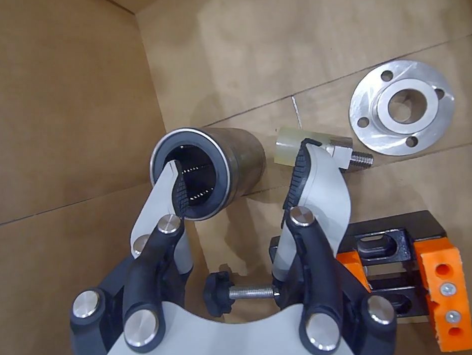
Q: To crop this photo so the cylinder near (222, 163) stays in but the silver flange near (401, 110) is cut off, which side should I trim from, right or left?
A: Right
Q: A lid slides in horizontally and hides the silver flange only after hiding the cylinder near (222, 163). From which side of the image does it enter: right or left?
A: Left
